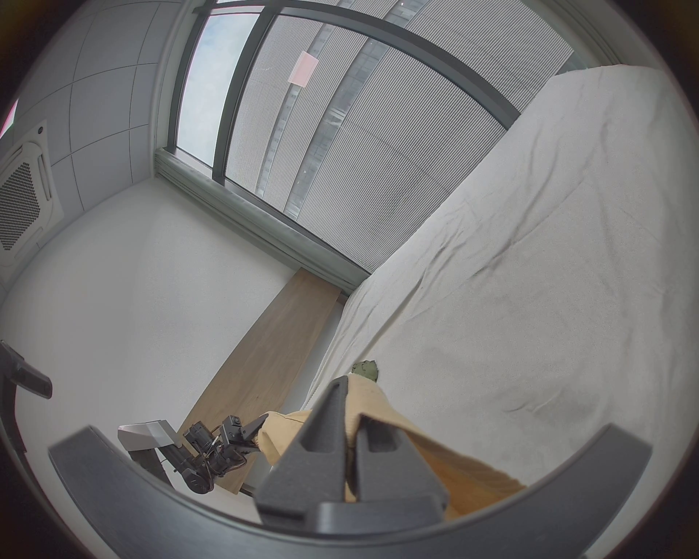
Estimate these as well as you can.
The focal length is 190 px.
From the camera's point of view, how much farther is the point at x=192, y=174 than the point at x=397, y=289? (Unit: centimetres) Answer in JSON.
Answer: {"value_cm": 42.7}
Looking at this photo, what's the depth of the point at x=391, y=197? (Unit: centimetres) Answer in JSON.
Answer: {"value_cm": 112.3}
For the log: distance between the point at x=394, y=202 and the point at x=397, y=289? (Unit: centimetres) Answer in JSON.
Answer: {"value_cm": 64.8}
